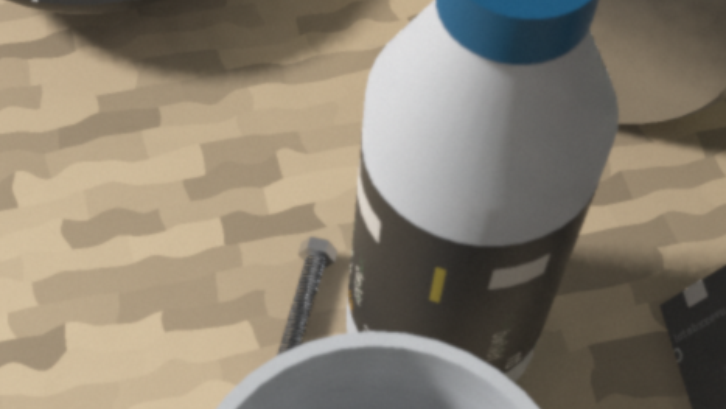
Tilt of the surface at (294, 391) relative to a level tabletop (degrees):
90
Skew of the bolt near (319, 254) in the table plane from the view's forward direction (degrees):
8
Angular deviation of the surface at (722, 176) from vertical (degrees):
90
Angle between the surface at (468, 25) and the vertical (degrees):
0
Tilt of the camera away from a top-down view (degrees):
32
